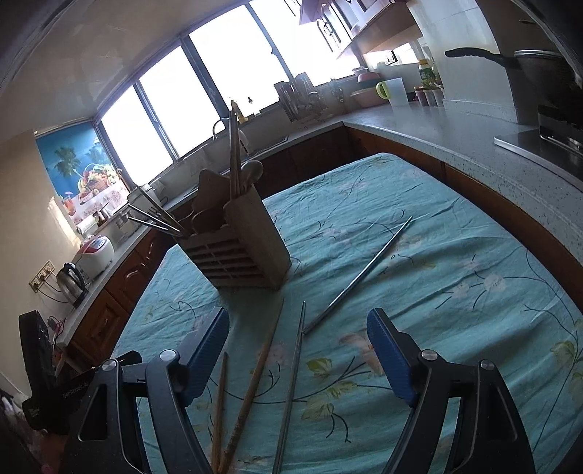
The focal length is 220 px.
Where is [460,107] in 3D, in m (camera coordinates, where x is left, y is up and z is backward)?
(-0.554, 0.482, -0.488)

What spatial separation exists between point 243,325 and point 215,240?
118mm

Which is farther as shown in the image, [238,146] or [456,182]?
[456,182]

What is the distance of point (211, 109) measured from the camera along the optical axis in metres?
1.64

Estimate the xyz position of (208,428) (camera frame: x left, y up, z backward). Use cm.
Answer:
(9.5, -19.3, -17.2)

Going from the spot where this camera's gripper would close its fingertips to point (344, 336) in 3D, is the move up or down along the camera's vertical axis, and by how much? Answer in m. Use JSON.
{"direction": "down", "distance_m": 0.050}

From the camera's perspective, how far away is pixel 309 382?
0.18 meters

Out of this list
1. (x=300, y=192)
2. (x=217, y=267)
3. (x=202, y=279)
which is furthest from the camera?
(x=300, y=192)

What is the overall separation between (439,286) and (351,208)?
23.6 cm

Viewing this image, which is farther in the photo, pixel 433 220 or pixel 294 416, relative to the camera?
pixel 433 220

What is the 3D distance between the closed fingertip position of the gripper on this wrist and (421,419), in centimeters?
9.3

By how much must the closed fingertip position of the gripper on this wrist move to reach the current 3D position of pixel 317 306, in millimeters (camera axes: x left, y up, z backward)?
(-24, -29, -128)

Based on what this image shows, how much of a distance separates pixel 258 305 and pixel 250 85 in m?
1.95

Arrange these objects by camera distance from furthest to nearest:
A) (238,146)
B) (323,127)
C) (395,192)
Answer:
1. (323,127)
2. (395,192)
3. (238,146)

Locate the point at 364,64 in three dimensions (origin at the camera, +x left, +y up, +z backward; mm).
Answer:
(-588, 1593, -1370)

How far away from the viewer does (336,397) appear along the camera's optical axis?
0.532ft

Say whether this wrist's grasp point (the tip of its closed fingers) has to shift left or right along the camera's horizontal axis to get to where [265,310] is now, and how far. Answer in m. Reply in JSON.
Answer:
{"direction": "left", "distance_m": 0.042}

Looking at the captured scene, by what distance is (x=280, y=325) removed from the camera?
25.8 cm

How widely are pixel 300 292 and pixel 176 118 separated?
87.00 inches

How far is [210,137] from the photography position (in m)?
1.77

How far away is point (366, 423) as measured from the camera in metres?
0.13

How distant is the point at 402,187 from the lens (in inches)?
14.91

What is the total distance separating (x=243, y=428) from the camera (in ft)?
0.54

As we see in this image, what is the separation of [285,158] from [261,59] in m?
1.14

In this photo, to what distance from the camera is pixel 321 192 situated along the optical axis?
51.6 cm

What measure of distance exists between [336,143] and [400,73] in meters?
0.73
